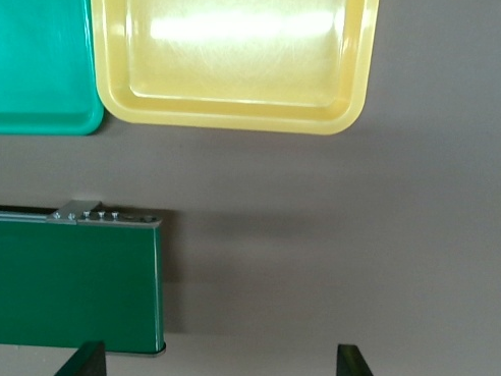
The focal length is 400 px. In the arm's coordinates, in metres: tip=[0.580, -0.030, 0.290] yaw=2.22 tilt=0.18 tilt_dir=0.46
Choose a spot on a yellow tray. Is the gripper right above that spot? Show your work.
Yellow tray: pixel (231, 46)
Where the gripper would land: (247, 187)
Gap right in the image: about -0.014 m
Gap up in the image: about 0.147 m
Image right, in the arm's axes = (cos(yaw), sin(yaw)) = (cos(2.22), sin(2.22)) = (-0.605, 0.797)
Image up, in the arm's axes = (-sin(yaw), cos(yaw)) = (-0.797, -0.605)
Move = gap right * image right + gap up * image up = -0.014 * (-0.605, 0.797) + 0.147 * (-0.797, -0.605) = (-0.109, -0.100) m
Target = tip + move = (0.580, -0.030) + (-0.109, -0.100) = (0.471, -0.130) m
Distance to move = sqrt((-0.109)^2 + (-0.100)^2) = 0.148 m
Lined up (within 0.02 m)? 0.148 >= 0.02, so no
